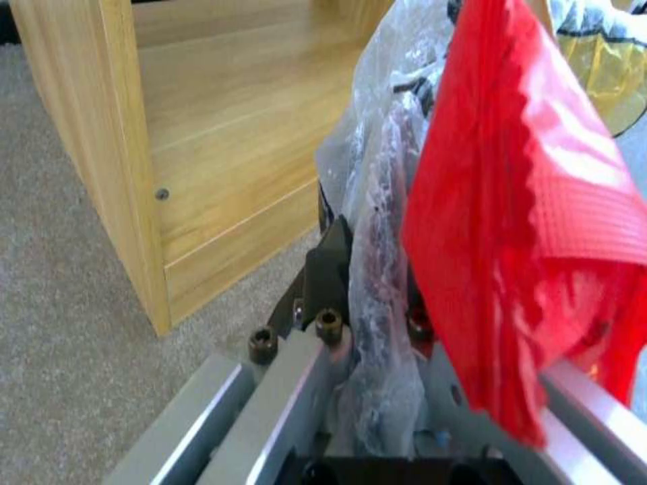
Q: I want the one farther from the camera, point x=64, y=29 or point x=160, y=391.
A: Point x=160, y=391
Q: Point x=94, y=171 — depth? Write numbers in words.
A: Thirty-five centimetres
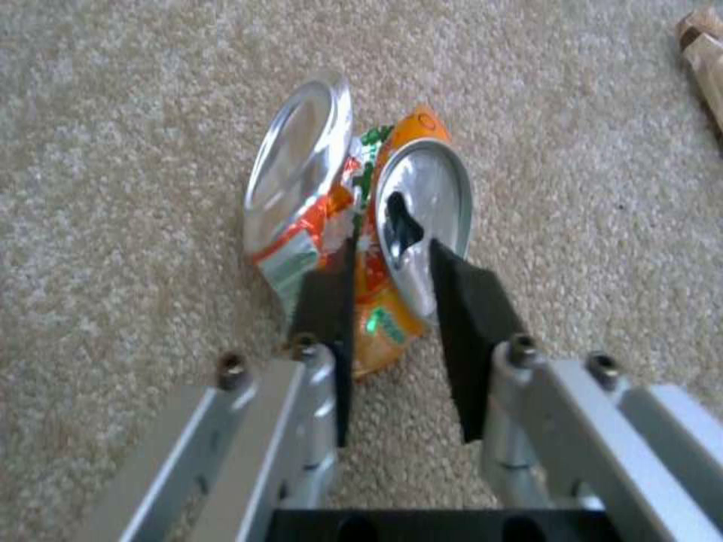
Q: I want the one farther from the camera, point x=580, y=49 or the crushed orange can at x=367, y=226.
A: Point x=580, y=49
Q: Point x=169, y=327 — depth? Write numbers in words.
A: Fifteen centimetres
